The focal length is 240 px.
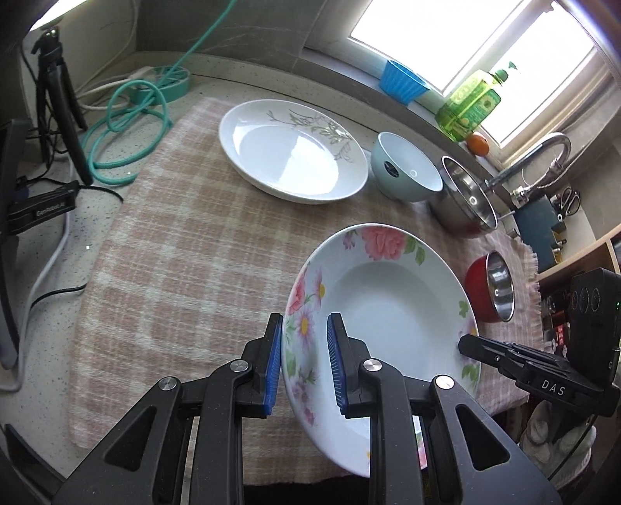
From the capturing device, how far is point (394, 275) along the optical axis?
170 millimetres

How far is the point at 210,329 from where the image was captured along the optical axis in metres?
0.156

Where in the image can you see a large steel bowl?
(465,194)

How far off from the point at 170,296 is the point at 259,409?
0.124 meters

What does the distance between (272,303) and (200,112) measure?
236mm

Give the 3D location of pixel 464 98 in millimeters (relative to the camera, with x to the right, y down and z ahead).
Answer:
(334, -337, 336)

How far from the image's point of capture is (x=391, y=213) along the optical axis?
10.88 inches

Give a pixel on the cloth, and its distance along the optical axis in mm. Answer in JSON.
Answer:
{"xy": [174, 253], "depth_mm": 166}

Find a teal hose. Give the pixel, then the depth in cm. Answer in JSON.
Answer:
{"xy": [128, 128], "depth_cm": 21.8}

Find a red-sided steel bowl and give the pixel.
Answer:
(491, 287)

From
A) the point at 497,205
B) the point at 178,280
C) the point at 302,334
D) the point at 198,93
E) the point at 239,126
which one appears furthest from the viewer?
the point at 497,205

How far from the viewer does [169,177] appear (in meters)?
0.185

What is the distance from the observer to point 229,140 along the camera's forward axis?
0.679ft

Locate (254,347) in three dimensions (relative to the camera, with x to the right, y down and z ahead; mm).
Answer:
(-21, 36, 91)

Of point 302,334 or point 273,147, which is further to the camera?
point 273,147

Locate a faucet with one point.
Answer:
[516,167]

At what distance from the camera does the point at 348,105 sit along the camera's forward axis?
0.378m

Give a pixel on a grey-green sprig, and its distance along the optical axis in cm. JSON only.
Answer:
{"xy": [333, 134], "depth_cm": 27.7}

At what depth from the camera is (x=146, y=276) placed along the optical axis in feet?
0.492

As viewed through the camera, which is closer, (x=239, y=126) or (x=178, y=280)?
(x=178, y=280)

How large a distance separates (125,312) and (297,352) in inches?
5.00

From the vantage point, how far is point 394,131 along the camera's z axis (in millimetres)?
415

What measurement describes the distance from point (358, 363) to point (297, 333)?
46 mm
